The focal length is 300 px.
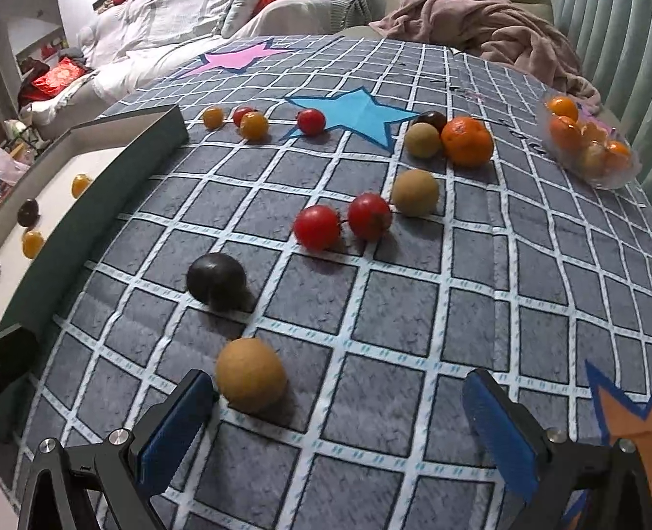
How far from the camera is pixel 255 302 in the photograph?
13.3 cm

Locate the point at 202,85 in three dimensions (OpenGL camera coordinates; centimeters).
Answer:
(-16.7, 24.3, -32.6)

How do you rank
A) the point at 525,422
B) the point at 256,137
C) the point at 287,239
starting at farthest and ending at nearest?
the point at 256,137 → the point at 287,239 → the point at 525,422

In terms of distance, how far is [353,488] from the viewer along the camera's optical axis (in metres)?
0.085

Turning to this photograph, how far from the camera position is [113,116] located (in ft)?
0.749

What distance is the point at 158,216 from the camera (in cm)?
17.0

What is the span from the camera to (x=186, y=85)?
13.25 inches

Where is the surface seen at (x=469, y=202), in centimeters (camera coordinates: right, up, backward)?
(8.9, 4.0, -16.9)

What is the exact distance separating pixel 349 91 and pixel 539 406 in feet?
1.010

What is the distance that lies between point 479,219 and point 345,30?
3.002 feet

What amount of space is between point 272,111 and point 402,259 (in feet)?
0.634

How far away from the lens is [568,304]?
0.124 m

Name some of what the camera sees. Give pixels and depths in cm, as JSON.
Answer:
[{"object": "orange", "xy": [467, 141], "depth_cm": 17.1}, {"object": "dark plum", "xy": [216, 279], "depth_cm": 11.9}, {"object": "tan round fruit", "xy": [250, 374], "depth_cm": 9.3}]

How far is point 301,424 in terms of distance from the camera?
0.101 meters

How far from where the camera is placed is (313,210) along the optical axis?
0.141m

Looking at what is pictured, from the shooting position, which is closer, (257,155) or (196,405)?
(196,405)

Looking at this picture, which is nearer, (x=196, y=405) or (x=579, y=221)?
(x=196, y=405)

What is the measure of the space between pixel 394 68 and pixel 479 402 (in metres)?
0.396
